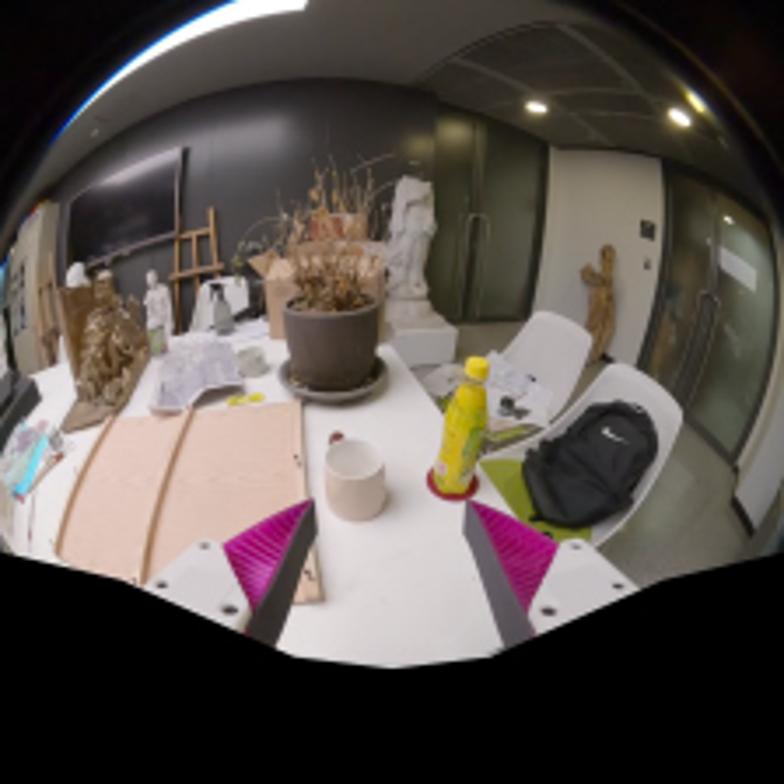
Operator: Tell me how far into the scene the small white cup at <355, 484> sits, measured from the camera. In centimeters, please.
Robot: That's 38.7 cm.
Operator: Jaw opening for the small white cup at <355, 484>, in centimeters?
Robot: Something like 7.5 cm.
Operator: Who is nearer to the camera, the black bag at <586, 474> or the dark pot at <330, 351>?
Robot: That would be the dark pot.
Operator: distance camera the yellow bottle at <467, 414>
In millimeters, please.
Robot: About 394 mm from the camera.
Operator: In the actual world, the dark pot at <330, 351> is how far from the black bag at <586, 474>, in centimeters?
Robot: Roughly 76.9 cm in a straight line.
